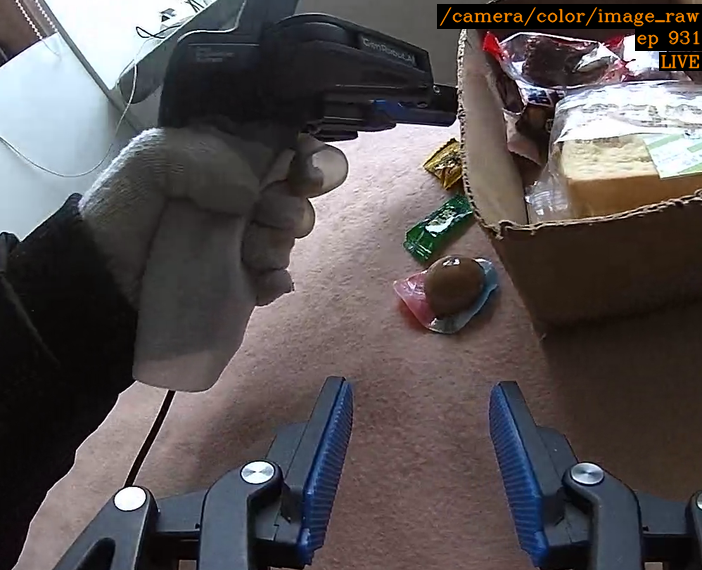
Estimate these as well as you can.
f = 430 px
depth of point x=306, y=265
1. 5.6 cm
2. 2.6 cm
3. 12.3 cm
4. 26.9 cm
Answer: 4. 26.9 cm
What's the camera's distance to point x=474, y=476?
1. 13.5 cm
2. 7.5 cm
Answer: 1. 13.5 cm
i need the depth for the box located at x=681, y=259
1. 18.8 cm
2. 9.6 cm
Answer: 2. 9.6 cm
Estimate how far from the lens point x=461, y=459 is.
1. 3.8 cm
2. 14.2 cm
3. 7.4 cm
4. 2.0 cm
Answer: 2. 14.2 cm
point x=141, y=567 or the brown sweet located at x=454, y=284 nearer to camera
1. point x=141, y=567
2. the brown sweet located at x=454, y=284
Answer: 1. point x=141, y=567
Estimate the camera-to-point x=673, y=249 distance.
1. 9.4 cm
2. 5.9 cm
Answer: 1. 9.4 cm
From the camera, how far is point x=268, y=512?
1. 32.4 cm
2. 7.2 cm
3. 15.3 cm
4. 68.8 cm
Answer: 2. 7.2 cm
